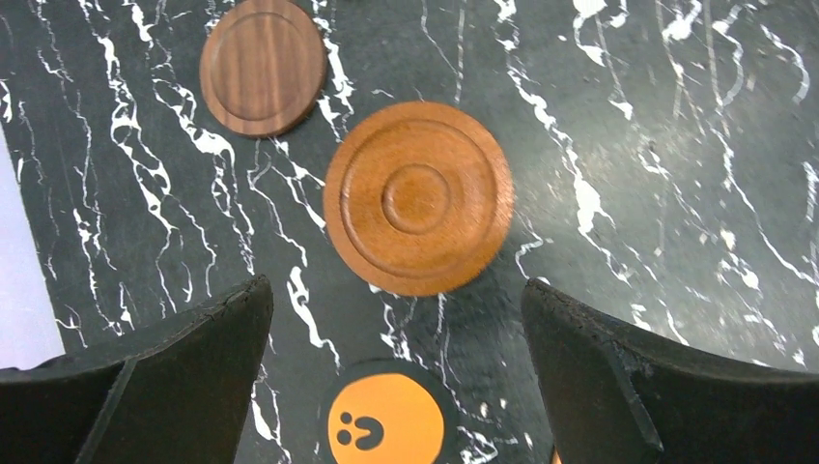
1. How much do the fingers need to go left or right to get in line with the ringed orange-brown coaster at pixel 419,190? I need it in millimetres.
12 to the right
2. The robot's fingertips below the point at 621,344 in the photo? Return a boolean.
false
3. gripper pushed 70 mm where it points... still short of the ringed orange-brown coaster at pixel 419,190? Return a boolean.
true
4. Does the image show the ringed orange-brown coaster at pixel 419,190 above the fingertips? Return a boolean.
true
